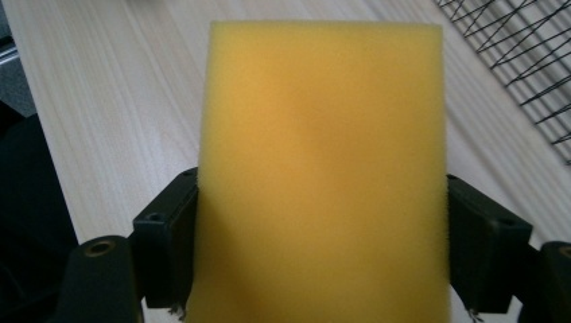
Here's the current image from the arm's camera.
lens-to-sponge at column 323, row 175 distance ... 8 centimeters
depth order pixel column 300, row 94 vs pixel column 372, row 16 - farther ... pixel column 372, row 16
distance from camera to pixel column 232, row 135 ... 8 centimeters
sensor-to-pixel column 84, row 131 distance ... 19 centimeters
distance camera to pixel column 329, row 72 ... 8 centimeters
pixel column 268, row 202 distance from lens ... 8 centimeters
